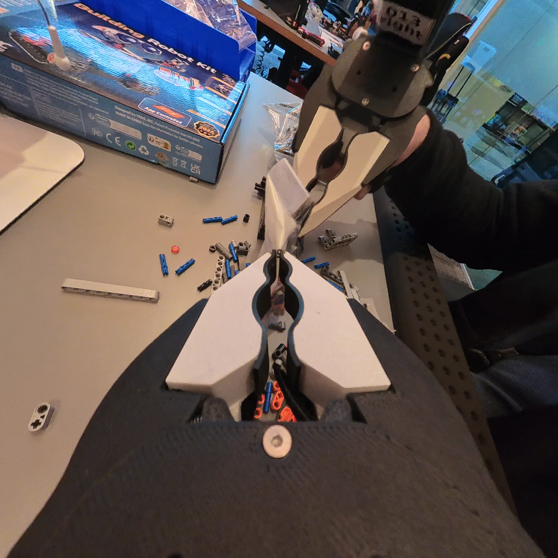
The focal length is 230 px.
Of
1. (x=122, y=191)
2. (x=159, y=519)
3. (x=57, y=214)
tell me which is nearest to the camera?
(x=159, y=519)

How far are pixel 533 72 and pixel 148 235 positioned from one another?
3416mm

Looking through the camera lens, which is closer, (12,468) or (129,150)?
(12,468)

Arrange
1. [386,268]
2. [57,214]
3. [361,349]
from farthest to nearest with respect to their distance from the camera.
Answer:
[386,268], [57,214], [361,349]

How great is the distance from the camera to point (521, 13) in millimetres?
2347

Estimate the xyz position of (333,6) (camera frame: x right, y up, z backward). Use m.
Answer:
(0.563, 2.815, -2.419)

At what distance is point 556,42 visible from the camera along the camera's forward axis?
1927 mm

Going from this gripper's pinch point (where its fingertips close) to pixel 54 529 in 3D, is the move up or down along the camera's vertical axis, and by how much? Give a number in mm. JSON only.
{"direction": "down", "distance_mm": 60}

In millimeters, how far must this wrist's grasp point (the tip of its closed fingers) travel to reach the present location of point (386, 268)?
277

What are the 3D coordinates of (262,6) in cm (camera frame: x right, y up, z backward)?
(-9.1, 151.7, -130.2)

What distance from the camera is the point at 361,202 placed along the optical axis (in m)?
0.457

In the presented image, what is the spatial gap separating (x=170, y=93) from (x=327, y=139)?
240 mm

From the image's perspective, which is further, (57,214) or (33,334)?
(57,214)

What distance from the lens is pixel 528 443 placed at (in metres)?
0.239

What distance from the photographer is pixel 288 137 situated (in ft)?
1.272

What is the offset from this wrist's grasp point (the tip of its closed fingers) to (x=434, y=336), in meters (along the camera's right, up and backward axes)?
(0.202, -0.091, -0.152)

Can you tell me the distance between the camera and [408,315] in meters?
0.309

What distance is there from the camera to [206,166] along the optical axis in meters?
0.306

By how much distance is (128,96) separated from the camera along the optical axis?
26.4cm

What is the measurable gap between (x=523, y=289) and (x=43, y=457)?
48.7 cm

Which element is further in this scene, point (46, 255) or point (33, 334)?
point (46, 255)

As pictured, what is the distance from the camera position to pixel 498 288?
31.9 centimetres

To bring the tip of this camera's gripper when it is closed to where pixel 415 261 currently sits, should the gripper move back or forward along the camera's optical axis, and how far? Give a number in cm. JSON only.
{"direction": "forward", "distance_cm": 22.8}

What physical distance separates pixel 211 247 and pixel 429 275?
338 mm

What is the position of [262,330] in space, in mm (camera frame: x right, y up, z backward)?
(-6, -18, -80)

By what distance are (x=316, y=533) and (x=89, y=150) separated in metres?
0.386

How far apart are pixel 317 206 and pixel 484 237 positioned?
31.1 centimetres
